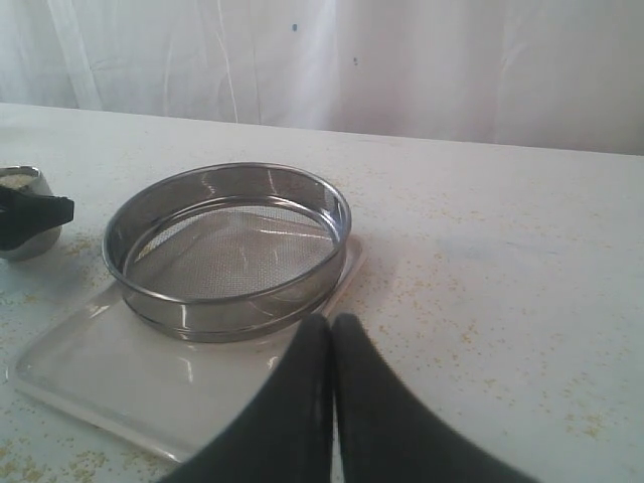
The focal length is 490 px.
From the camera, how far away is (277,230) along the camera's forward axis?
503 millimetres

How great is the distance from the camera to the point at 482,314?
39.1cm

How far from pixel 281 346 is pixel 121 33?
0.73 metres

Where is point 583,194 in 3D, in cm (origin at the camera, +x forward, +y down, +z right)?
(56.1, -3.0, 29.5)

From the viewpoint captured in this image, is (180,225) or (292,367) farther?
(180,225)

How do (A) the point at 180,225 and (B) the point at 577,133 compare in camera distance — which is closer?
(A) the point at 180,225

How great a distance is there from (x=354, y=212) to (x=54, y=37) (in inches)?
29.27

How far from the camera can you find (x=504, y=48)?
65.4 cm

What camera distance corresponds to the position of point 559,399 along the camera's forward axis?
1.053 ft

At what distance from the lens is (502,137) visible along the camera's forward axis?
0.72 metres

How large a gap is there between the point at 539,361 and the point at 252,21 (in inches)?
25.09

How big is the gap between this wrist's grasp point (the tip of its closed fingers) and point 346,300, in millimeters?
291

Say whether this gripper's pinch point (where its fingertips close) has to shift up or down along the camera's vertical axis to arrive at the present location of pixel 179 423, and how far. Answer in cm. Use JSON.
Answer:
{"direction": "down", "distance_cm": 9.3}

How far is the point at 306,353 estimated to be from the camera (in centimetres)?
9.5

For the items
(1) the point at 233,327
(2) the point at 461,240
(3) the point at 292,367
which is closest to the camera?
(3) the point at 292,367

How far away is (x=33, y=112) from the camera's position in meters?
0.88

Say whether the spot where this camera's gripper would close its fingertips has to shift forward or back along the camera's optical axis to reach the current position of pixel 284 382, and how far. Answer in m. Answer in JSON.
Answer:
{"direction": "back", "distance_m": 0.034}

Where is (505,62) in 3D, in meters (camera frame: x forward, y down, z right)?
(0.663, -0.210, 0.245)

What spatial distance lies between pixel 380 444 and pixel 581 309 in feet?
1.26

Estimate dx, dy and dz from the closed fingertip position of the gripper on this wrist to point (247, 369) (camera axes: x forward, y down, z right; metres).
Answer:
(0.230, 0.071, -0.053)

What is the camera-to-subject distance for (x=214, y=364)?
354 millimetres

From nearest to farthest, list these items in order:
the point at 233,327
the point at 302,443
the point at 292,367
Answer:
the point at 302,443 → the point at 292,367 → the point at 233,327

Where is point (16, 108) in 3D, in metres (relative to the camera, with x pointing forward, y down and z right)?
(0.911, -0.206, -0.553)

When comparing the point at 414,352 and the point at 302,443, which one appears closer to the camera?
the point at 302,443

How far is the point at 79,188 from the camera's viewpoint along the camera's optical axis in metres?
0.61

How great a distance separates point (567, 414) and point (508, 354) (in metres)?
0.05

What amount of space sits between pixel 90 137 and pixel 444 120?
53.9cm
